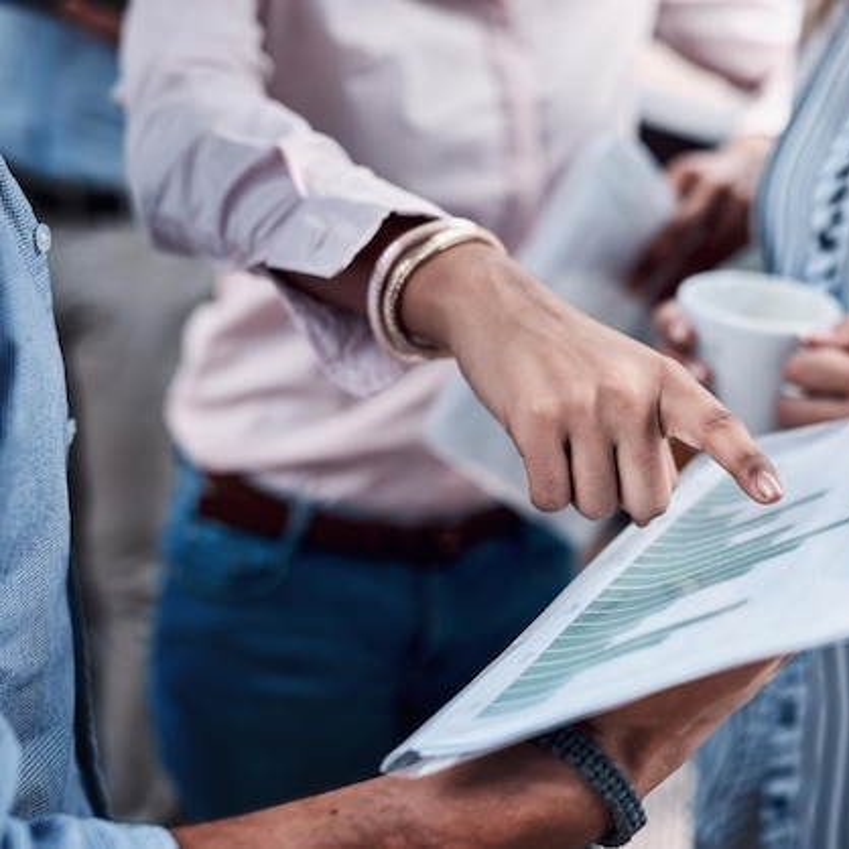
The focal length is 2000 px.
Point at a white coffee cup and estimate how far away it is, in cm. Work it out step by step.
Location: (752, 334)
Edges: (750, 271), (752, 431)
Size in pixels = √((752 - 750)² + (431 - 271)²) = 160 px
Physical size ≈ 8.2 cm
Depth = focal length × physical size / size in pixels = 2000 × 8.2 / 160 = 102.5 cm
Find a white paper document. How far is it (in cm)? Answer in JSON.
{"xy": [793, 553], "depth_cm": 77.1}
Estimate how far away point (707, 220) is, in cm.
123.8
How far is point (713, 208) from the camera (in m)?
1.25
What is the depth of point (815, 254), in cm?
111.1
